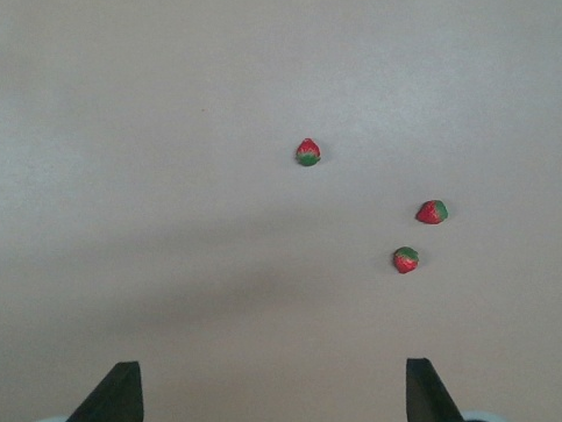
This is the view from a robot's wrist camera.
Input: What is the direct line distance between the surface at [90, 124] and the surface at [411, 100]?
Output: 0.441 meters
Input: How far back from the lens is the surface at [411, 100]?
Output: 0.593 meters
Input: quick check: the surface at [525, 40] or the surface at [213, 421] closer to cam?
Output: the surface at [525, 40]
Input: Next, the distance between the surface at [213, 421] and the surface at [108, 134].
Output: 0.443 meters
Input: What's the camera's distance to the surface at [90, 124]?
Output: 0.631 meters
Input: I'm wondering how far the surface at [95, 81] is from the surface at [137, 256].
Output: 0.248 meters
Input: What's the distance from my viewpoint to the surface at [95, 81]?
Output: 0.623 meters
